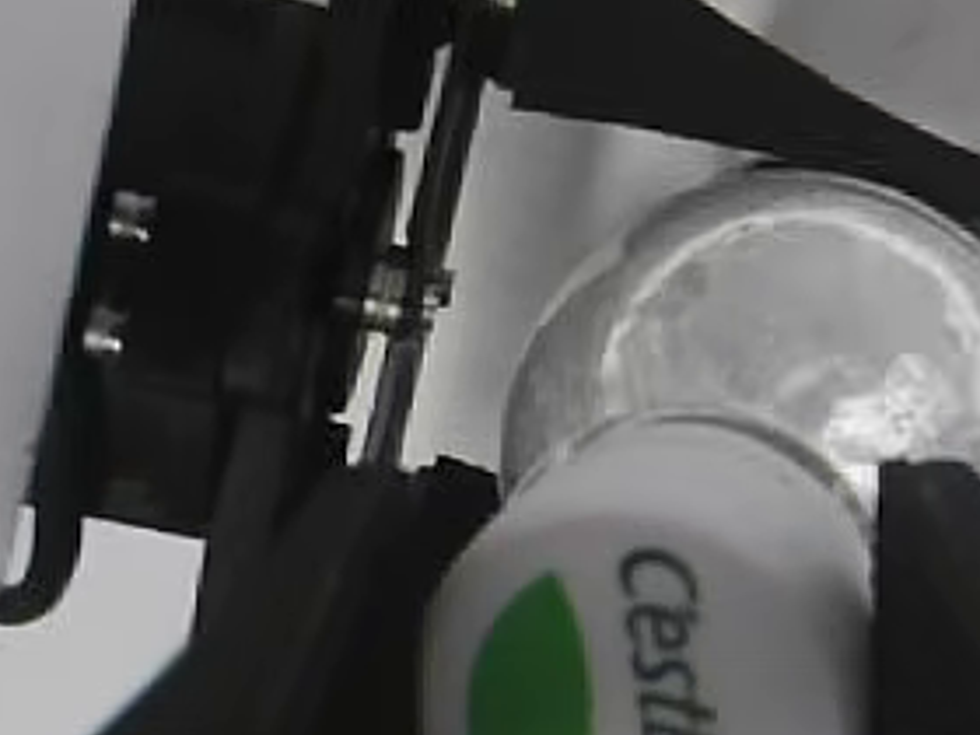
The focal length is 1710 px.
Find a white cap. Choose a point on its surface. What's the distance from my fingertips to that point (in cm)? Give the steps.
Where the fingertips would meet: pixel (653, 595), depth ~ 12.1 cm
White cap: pixel (649, 638), depth ~ 11.2 cm
Forward = object depth - fingertip depth = 11.2 - 12.1 = -0.9 cm
Right of the fingertips ~ 0.0 cm
Down from the fingertips ~ 0.1 cm
Distance = sqrt(forward**2 + right**2 + down**2) = sqrt((-0.9)**2 + 0.0**2 + 0.1**2) = 0.9 cm
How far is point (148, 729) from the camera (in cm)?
8.5
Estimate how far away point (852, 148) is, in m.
0.20
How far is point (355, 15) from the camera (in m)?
0.18
